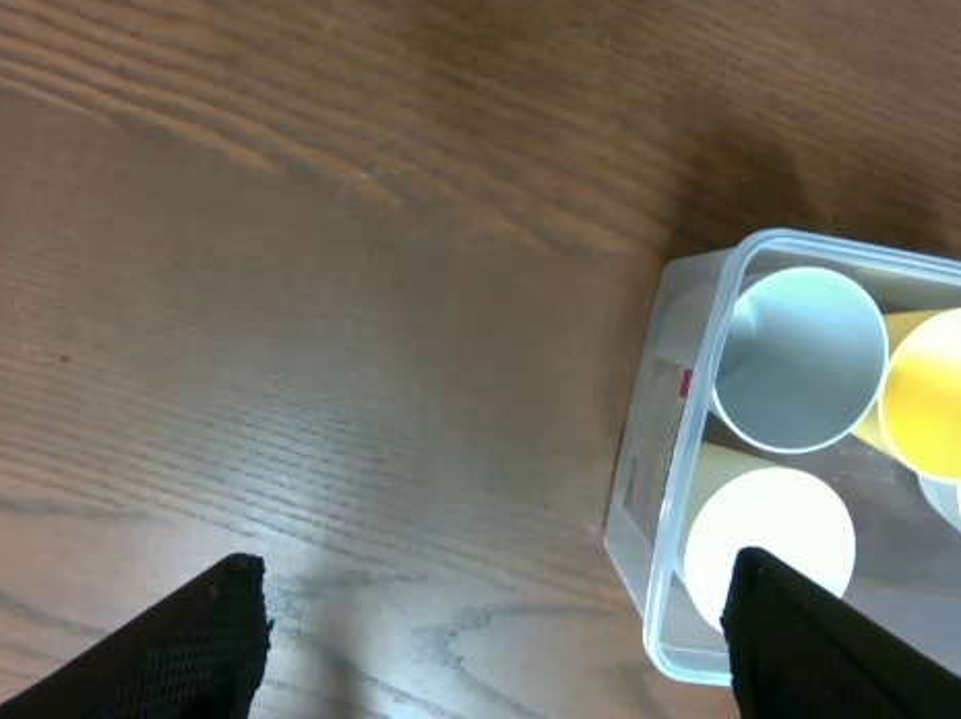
Does the white cup near (x=800, y=370) lie left or right of the jaws?

Right.

what's the forward distance to the white cup near (x=800, y=370) from the fingertips along the tool axis

206 millimetres.

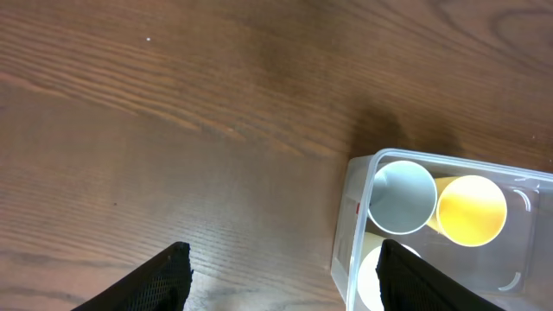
Does the white cup near (x=403, y=198) lie left or right of the jaws?

Right.

what's the forward distance to the white cup near (x=403, y=198) from the fingertips along the tool axis

207 millimetres.

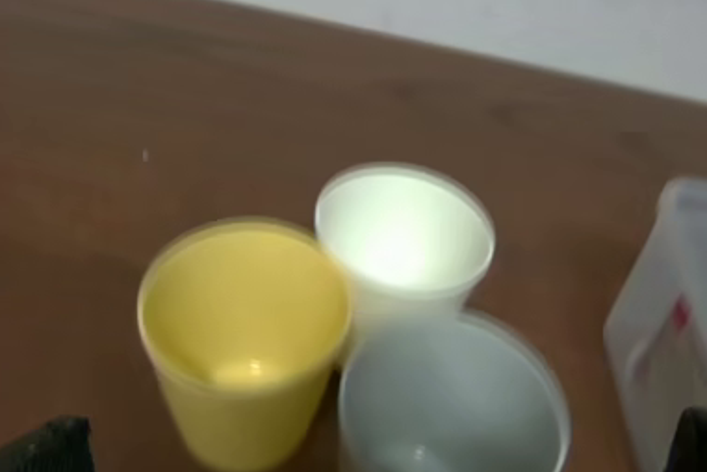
Does the pale white cup near (x=405, y=227) lie left or right of the jaws?

Right.

what's the forward distance to the pale white cup near (x=405, y=227) from the fingertips along the tool axis

199 millimetres.

